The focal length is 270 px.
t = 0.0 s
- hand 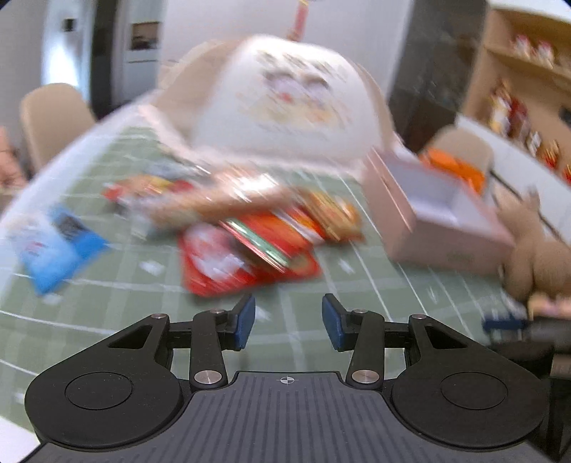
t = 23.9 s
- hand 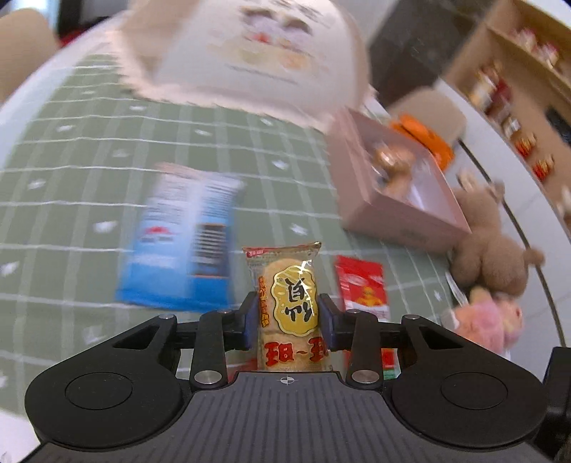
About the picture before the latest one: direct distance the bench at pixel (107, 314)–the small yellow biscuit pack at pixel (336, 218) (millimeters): 248
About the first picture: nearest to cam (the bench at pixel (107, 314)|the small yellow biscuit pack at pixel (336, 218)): bench
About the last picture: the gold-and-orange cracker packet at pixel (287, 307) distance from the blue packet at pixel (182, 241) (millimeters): 118
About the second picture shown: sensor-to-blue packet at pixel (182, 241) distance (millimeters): 209
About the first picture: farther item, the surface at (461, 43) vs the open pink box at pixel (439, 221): surface at (461, 43)
